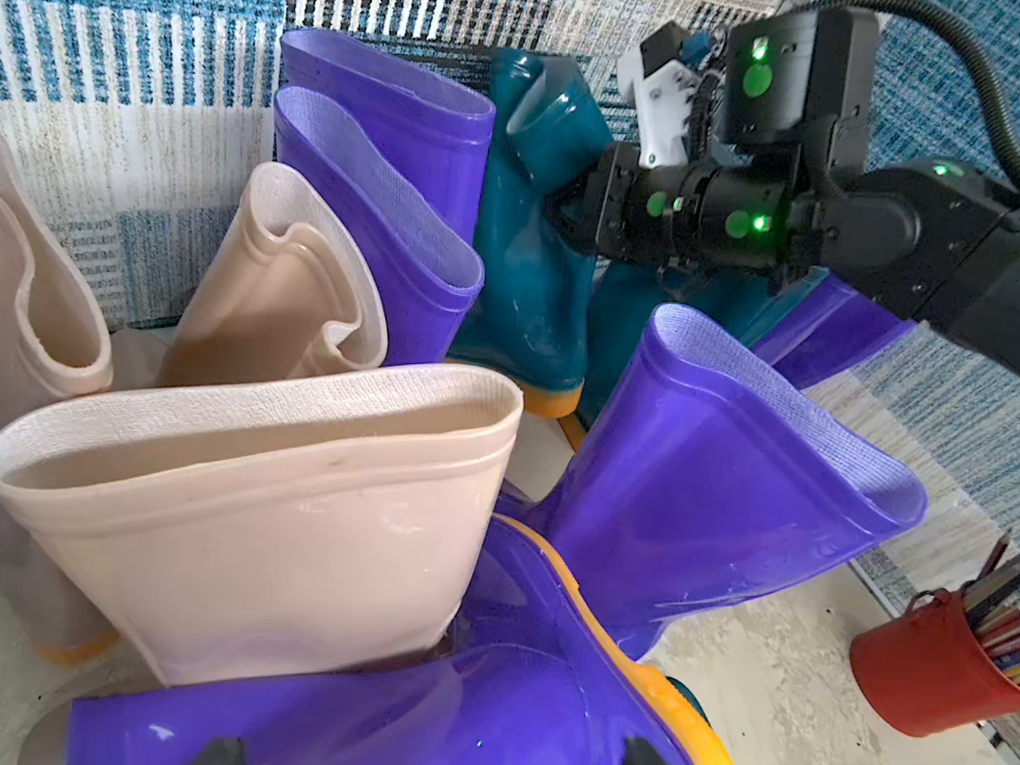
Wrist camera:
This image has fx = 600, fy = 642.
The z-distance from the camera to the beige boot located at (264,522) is 196 mm.
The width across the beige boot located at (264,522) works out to 147 mm.
